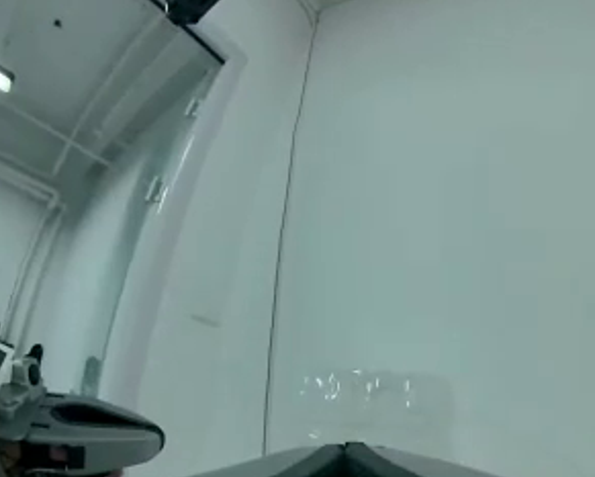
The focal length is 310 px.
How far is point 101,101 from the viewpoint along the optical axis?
2.620 metres

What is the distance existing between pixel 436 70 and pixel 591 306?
2.548ft

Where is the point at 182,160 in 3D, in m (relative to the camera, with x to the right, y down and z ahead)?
(-0.339, -0.234, 0.917)

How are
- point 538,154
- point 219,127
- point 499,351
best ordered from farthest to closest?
point 219,127 → point 538,154 → point 499,351

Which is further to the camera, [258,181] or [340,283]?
[258,181]

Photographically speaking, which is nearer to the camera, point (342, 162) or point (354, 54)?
point (342, 162)

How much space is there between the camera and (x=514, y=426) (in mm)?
361

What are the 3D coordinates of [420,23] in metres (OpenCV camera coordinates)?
(0.417, -0.811, 1.002)

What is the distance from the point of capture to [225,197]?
0.992 metres

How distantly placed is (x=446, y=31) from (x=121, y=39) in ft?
7.868

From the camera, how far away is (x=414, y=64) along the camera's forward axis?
2.980 ft

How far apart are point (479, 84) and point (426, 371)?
2.436ft

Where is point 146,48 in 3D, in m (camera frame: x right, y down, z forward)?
(-1.145, -1.437, 2.139)

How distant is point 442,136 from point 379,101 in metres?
0.286

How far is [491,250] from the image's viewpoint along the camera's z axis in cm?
52.1

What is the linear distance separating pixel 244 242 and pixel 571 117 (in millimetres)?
943

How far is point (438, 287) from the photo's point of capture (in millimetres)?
556

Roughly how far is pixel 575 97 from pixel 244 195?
3.185ft

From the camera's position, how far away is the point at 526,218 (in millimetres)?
503

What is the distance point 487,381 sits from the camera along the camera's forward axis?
0.422m

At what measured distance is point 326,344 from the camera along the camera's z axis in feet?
2.144

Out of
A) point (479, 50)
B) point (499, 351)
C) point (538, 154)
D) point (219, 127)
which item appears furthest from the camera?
point (219, 127)

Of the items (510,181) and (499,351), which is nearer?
(499,351)
